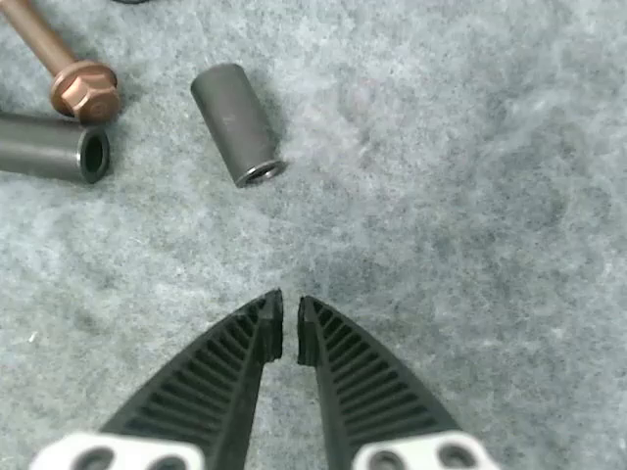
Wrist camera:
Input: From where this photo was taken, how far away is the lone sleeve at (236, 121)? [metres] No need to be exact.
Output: 0.13 m
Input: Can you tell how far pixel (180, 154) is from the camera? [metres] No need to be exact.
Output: 0.14 m
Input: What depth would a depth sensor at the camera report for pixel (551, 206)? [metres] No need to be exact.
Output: 0.14 m
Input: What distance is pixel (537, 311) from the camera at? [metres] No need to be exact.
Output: 0.14 m
